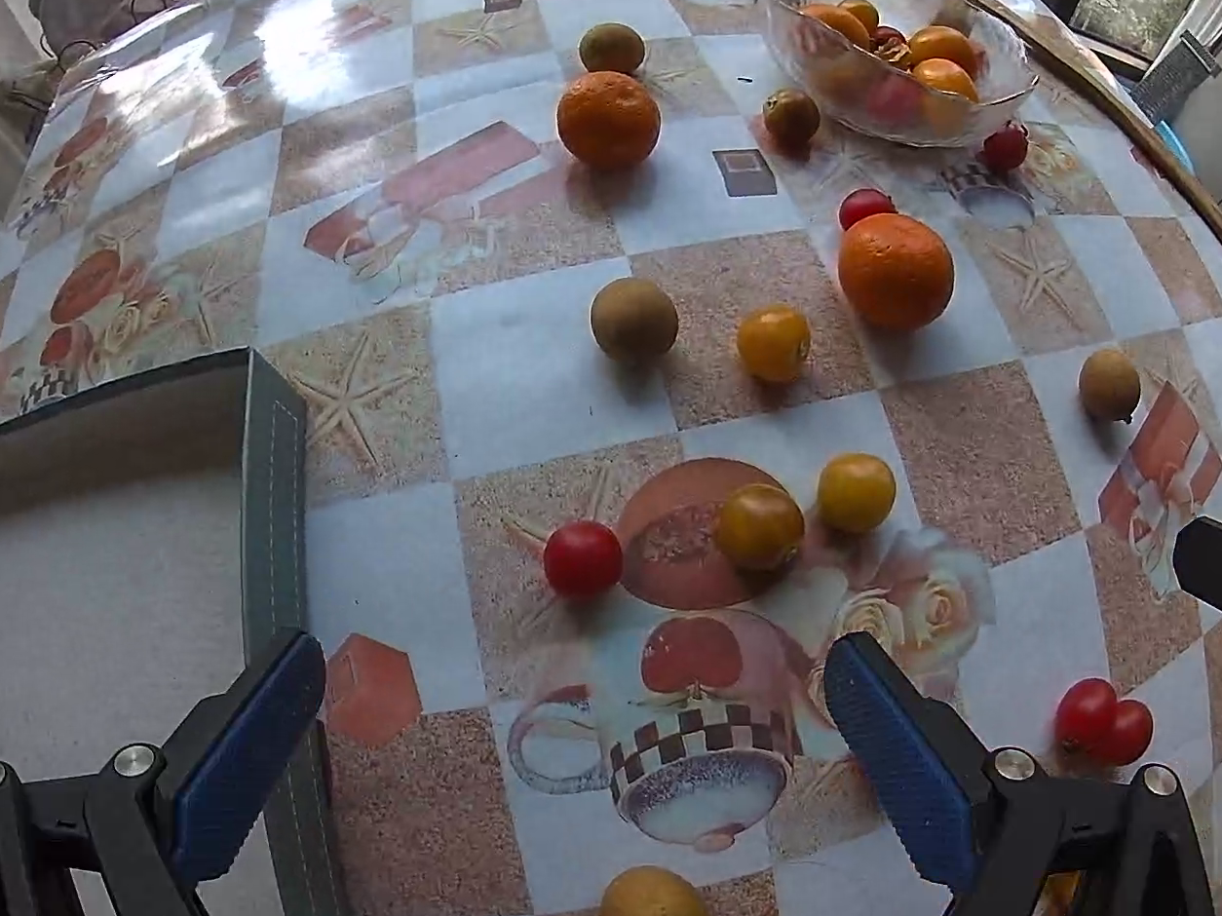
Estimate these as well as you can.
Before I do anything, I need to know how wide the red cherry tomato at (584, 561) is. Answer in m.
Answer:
0.019
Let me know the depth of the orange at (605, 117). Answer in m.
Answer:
0.177
